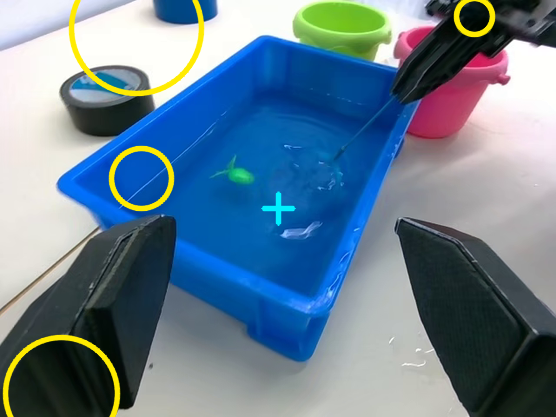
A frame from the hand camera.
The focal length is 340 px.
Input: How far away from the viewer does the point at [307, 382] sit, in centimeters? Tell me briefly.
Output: It's 20.8 centimeters away.
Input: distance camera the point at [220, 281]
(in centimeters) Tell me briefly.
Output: Estimated at 17.9 centimeters.
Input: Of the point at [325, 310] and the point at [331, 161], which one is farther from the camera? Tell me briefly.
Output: Farther: the point at [331, 161]
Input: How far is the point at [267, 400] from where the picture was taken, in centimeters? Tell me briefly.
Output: Estimated at 20.1 centimeters.
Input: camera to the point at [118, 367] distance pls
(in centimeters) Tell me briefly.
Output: I'd say 6.1 centimeters.
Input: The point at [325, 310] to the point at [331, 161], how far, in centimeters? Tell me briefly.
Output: It comes to 19.3 centimeters.
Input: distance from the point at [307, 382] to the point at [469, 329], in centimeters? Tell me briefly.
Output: About 16.6 centimeters.
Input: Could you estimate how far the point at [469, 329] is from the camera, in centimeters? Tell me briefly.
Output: About 6.6 centimeters from the camera.
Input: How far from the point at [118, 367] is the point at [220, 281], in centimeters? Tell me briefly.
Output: Somewhere around 11.9 centimeters.
